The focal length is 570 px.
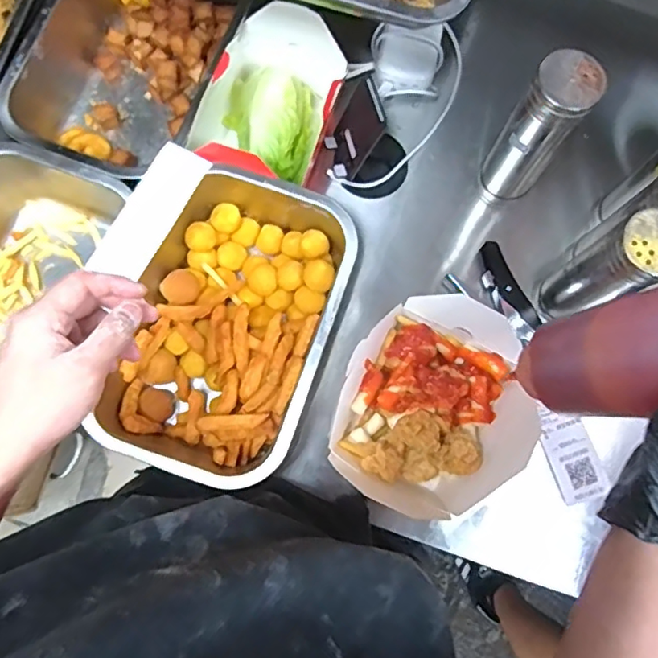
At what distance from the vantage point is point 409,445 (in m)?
0.583

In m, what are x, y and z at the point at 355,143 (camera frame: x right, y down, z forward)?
(0.029, -0.208, 0.638)

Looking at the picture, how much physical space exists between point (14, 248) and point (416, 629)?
0.601 m

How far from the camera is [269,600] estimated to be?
1.055 ft

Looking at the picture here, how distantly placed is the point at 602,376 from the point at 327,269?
0.302 metres

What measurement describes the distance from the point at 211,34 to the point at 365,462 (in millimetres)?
546

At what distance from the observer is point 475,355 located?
607 mm

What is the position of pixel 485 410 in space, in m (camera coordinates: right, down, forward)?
(0.167, 0.087, 0.605)

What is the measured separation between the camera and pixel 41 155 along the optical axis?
60.2cm

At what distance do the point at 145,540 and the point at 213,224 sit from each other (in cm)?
38.9

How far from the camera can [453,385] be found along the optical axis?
59.3cm

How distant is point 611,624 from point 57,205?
0.682 m

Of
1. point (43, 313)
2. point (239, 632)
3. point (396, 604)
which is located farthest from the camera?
point (396, 604)

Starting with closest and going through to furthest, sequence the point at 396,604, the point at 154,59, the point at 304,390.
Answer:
the point at 396,604 → the point at 304,390 → the point at 154,59

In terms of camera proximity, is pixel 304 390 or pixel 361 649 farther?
pixel 304 390

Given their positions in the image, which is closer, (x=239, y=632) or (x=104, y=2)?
(x=239, y=632)

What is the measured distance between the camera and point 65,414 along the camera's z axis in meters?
0.350

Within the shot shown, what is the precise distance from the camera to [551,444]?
65.0cm

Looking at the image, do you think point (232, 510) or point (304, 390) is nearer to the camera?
point (232, 510)

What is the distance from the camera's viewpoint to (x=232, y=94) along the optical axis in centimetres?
69.8

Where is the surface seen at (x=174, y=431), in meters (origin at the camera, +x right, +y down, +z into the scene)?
(-0.172, 0.114, 0.632)

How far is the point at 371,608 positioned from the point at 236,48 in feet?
2.004

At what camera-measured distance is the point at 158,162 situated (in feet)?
1.958
